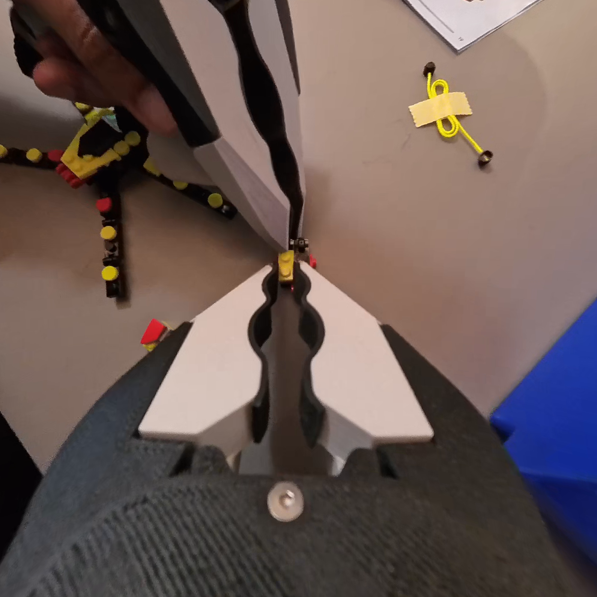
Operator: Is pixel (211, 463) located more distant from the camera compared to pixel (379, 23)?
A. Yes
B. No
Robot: B
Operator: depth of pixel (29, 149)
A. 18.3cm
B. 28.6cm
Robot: A
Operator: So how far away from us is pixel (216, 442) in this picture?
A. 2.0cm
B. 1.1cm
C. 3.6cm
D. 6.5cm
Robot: D
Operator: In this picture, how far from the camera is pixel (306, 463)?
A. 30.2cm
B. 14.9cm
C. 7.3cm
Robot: B
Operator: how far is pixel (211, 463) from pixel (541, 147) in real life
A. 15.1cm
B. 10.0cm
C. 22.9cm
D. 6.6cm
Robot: C
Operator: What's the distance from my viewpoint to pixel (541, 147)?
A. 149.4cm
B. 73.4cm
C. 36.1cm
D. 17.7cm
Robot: D
